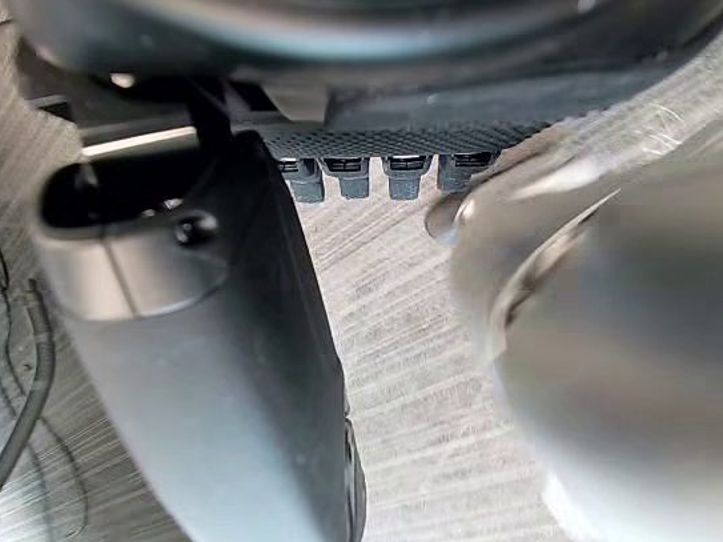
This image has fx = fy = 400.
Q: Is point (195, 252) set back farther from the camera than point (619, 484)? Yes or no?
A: No
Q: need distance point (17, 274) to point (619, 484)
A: 1.289 metres
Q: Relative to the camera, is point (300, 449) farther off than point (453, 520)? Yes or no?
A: No
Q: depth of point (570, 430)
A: 0.136 metres
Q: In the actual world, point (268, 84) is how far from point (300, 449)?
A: 0.054 metres
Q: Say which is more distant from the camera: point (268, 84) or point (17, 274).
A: Point (17, 274)
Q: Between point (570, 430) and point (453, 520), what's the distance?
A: 0.737 metres
